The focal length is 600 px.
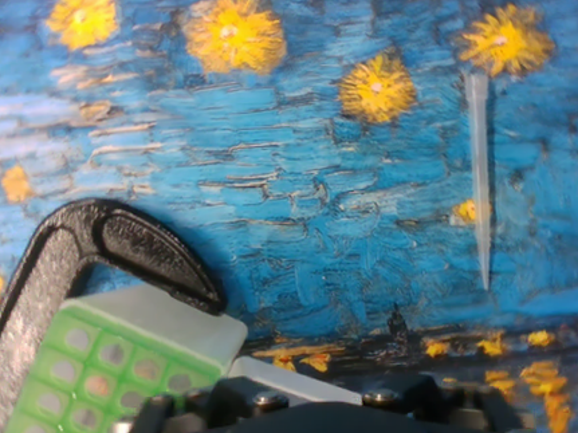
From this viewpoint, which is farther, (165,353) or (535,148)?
(535,148)

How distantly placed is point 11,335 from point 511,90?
37.7cm

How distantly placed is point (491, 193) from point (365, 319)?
0.124 m

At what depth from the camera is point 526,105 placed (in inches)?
16.10

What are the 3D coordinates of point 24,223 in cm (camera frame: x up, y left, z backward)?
(-0.5, 17.9, -43.1)

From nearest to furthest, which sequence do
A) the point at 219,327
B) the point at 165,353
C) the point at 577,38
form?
the point at 165,353, the point at 219,327, the point at 577,38

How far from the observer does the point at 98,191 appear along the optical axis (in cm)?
42.9

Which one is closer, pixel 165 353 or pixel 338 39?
pixel 165 353

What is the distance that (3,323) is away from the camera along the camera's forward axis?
16.62 inches

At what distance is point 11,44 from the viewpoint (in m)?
0.431

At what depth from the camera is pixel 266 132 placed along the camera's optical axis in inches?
16.60

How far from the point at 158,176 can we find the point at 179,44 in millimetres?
91

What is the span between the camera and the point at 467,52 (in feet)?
1.351

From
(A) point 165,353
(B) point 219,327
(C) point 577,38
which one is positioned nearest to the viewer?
(A) point 165,353

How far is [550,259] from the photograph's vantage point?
1.339ft

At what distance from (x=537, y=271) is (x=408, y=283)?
9.0 centimetres

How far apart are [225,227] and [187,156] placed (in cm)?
5.5

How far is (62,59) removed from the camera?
42.9cm

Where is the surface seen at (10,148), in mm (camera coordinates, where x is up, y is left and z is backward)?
(47, 189, -431)

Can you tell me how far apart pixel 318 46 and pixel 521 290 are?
0.721 feet

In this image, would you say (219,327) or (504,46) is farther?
(504,46)

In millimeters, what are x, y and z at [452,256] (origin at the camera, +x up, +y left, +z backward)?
(-28, -113, -413)

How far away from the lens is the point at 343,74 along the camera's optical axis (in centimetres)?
41.8
